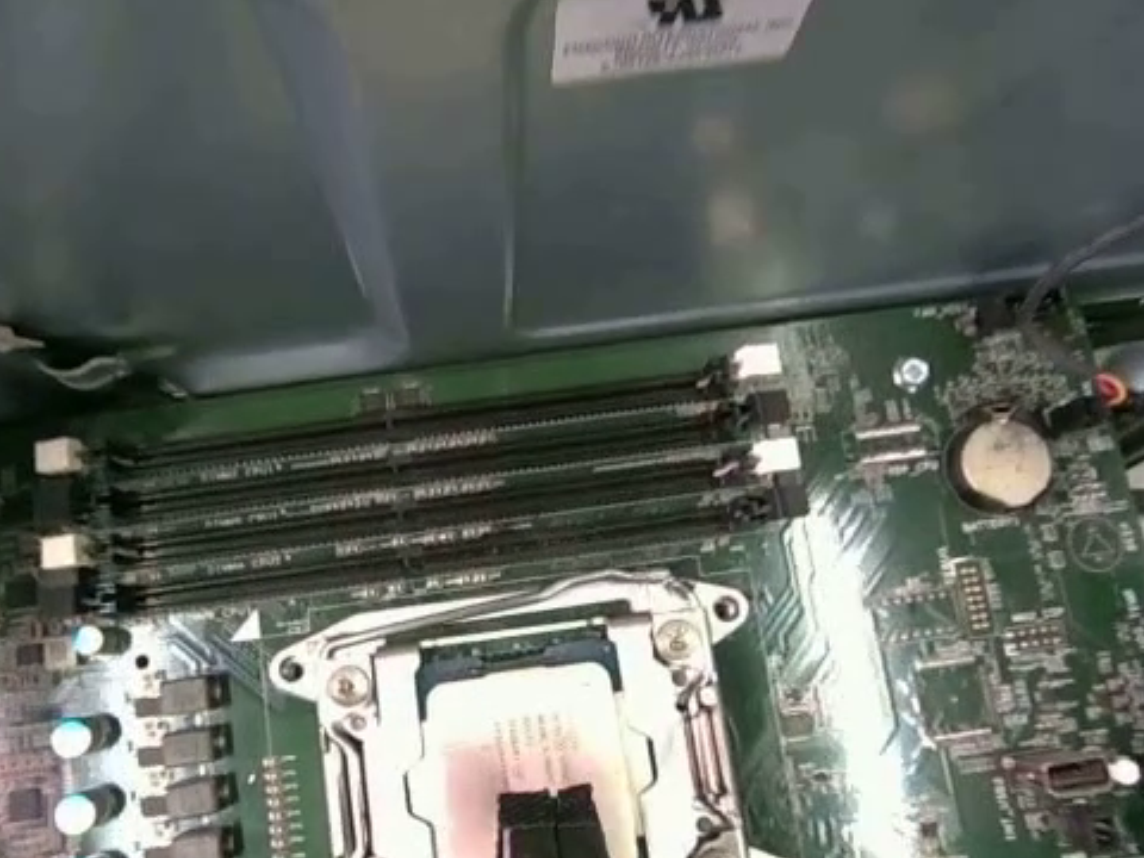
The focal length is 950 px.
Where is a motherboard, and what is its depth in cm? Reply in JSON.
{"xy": [110, 689], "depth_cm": 20.1}
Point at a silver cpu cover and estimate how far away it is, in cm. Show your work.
Position in the image: (573, 682)
Opposite edges: (330, 806), (725, 739)
Apparent span = √((725 - 330)² + (806 - 739)²) = 401 px
Actual span ≈ 8.2 cm
Distance = focal length · actual span / apparent span = 950 · 8.2 / 401 = 19.4 cm
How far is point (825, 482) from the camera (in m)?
0.21
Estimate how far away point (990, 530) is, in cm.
20.9
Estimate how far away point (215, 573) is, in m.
0.20
